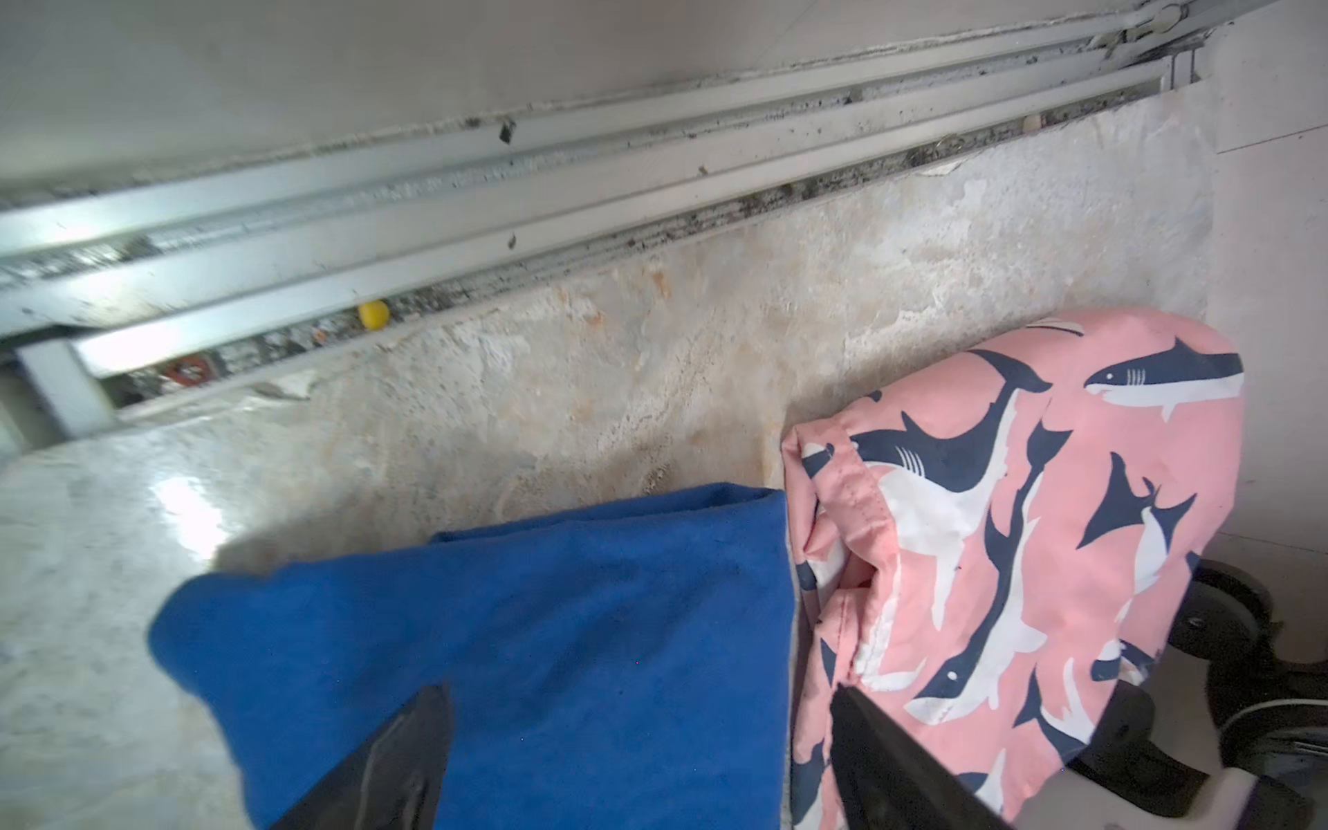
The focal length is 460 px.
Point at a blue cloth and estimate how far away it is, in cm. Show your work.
Location: (539, 648)
Edge pixels: (153, 656), (790, 656)
Size in the image = 790 − 153 = 637 px
Real size ≈ 17.7 cm
Distance = focal length × real size ÷ size in the image = 460 × 17.7 ÷ 637 = 12.8 cm
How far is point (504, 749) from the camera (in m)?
0.133
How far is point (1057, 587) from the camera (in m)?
0.262
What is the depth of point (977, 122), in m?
0.225
